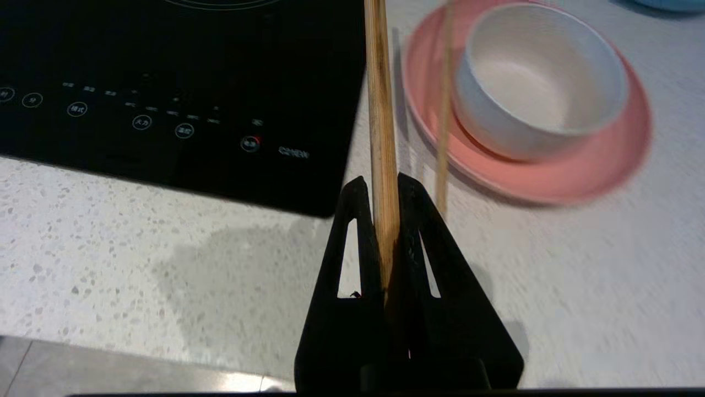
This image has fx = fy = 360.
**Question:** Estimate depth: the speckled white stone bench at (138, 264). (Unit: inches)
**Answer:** 8.7 inches

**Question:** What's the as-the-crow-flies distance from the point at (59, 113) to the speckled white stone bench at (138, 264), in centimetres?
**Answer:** 13.2 centimetres

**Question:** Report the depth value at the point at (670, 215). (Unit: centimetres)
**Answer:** 27.0 centimetres

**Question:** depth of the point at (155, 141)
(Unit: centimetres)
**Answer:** 25.1 centimetres

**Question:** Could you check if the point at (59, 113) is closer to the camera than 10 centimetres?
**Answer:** no

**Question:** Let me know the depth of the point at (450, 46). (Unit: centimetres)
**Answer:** 29.3 centimetres

